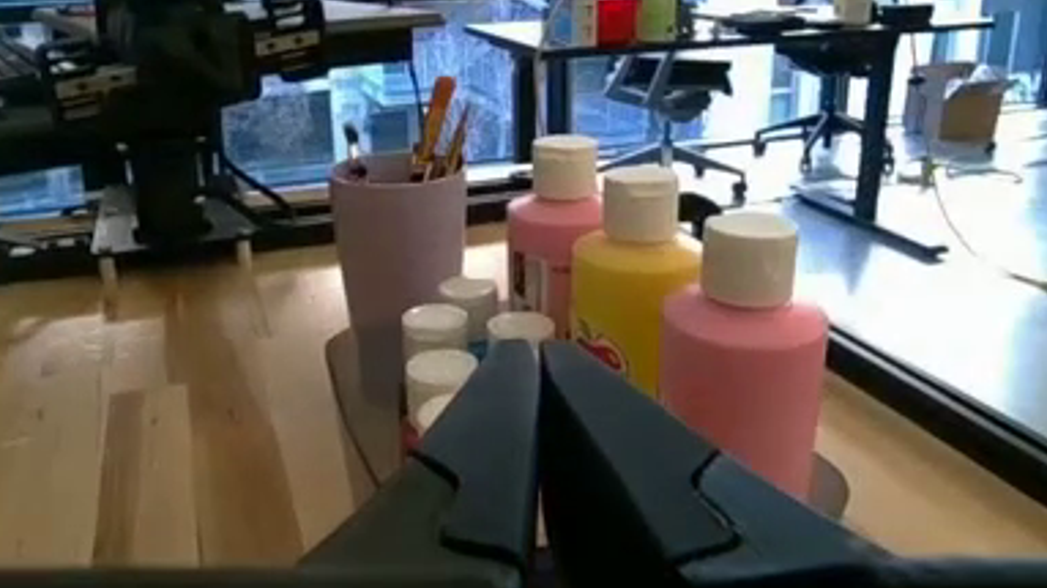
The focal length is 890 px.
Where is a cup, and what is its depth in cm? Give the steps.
Position in the image: (395, 214)
Edges: (337, 243), (463, 243)
Apparent size = 463 - 337 = 126 px
True size: about 6.8 cm
Depth = focal length * true size / apparent size = 890 * 6.8 / 126 = 48.0 cm
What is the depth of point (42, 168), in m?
1.002
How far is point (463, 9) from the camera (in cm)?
374.0
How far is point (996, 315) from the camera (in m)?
2.544
